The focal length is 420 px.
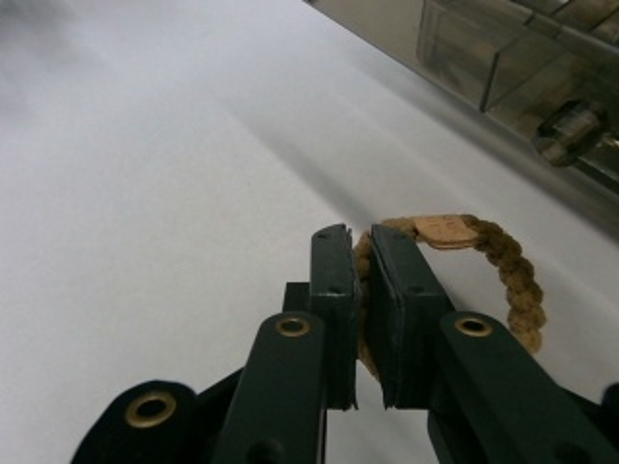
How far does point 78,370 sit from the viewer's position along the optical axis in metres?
0.153

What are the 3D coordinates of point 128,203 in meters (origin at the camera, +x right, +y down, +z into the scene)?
(-0.082, -0.013, 0.192)

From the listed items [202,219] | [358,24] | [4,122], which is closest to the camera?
[358,24]

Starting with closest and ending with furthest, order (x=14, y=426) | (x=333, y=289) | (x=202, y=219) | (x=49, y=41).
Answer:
(x=333, y=289) < (x=14, y=426) < (x=202, y=219) < (x=49, y=41)

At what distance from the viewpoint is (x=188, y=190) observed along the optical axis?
0.192m

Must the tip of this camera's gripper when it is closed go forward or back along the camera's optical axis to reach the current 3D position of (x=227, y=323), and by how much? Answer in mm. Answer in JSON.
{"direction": "forward", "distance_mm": 44}

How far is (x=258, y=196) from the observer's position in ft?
0.611

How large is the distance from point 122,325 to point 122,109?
0.126 meters

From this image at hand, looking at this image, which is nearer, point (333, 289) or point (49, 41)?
point (333, 289)

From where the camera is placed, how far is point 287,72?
0.230m

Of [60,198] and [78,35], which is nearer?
[60,198]

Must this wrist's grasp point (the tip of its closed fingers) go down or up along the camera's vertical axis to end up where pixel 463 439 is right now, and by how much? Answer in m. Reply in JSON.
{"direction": "down", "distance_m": 0.024}

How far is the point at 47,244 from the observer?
7.30 inches

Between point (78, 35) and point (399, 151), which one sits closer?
point (399, 151)

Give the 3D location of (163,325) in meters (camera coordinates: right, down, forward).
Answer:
(-0.054, 0.035, 0.158)

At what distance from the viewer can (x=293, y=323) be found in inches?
2.68

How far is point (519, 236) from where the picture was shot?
16.1 cm

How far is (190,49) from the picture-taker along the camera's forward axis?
252 millimetres

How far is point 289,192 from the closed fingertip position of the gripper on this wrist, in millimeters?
80

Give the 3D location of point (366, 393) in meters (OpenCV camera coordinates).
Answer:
(0.018, 0.052, 0.134)

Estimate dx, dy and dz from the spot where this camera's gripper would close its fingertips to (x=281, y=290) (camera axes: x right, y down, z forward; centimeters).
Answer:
(-2.3, 1.6, 4.8)

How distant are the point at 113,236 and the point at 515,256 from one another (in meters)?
0.159

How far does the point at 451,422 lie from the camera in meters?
0.065

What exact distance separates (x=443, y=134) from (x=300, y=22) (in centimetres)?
12.2

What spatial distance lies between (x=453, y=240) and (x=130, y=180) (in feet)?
0.519

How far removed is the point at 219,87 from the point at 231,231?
94mm

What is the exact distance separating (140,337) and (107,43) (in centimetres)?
20.1
